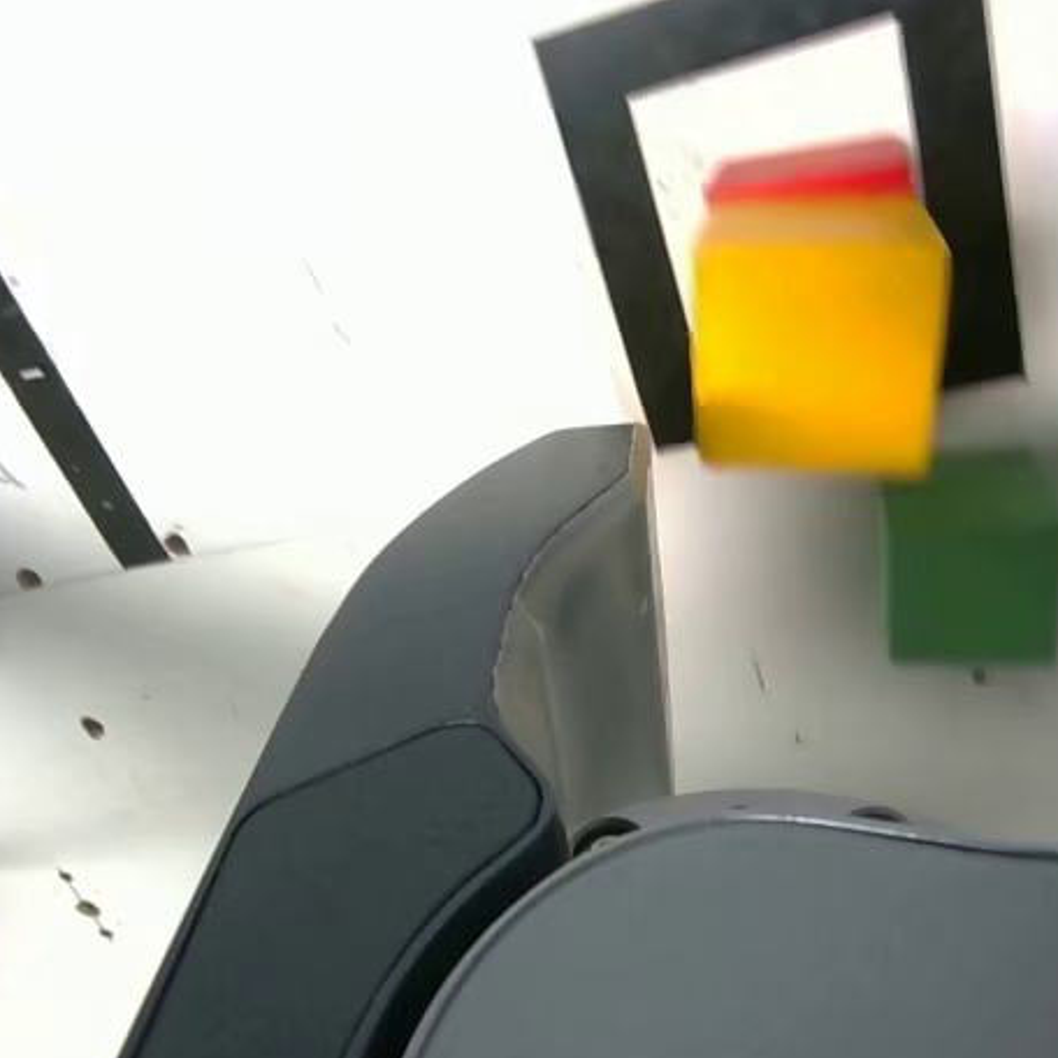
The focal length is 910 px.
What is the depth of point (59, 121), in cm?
23.4
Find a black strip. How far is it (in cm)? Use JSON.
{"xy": [119, 523], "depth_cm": 29.5}
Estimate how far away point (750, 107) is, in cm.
20.7
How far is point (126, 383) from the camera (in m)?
0.269
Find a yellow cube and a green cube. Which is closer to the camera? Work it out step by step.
Yellow cube: pixel (820, 295), depth ≈ 14.6 cm
Green cube: pixel (975, 534), depth ≈ 20.5 cm
Depths: 14.6 < 20.5
Closer to the camera: yellow cube
